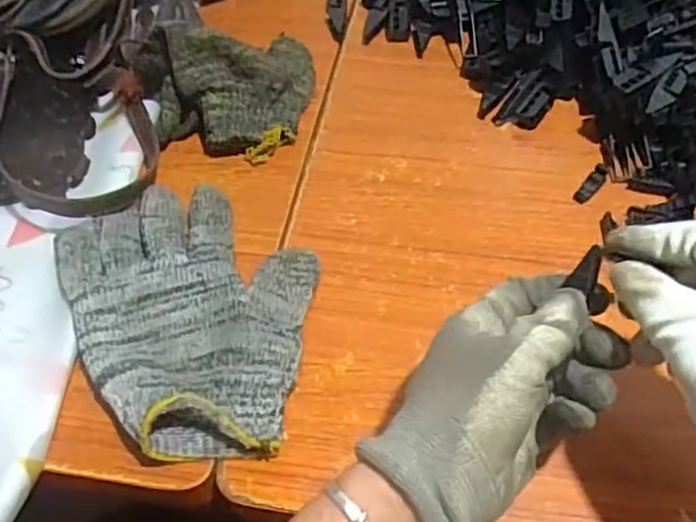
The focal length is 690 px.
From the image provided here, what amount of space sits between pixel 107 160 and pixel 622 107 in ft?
1.21

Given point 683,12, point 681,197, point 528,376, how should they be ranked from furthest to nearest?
point 683,12, point 681,197, point 528,376

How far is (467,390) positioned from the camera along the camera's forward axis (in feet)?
0.98

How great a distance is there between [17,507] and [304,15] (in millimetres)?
449

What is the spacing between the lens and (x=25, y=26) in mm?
517

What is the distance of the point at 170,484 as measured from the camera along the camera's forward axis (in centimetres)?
36.5

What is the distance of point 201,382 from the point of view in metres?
0.39

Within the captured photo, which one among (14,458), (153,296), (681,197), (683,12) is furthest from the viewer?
(683,12)

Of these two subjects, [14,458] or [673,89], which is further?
[673,89]

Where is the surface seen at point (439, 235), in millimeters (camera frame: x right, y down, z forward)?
(61, -17, 461)

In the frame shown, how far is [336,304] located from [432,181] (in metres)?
0.12

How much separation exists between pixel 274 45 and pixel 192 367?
288 mm

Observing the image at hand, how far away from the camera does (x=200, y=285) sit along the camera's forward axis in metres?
0.41

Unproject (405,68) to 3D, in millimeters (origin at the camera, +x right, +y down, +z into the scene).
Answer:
(48, -159, 567)

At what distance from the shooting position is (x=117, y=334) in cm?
40.5

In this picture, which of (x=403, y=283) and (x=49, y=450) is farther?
(x=403, y=283)

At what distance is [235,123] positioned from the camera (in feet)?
1.63

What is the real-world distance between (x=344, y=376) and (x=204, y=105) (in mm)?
230

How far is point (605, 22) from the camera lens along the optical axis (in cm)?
51.2

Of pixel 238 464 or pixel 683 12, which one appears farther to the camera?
pixel 683 12

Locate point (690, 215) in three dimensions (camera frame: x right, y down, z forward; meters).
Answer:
(0.228, -0.031, 0.457)

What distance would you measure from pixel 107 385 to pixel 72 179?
7.31 inches

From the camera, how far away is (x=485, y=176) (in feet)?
1.61
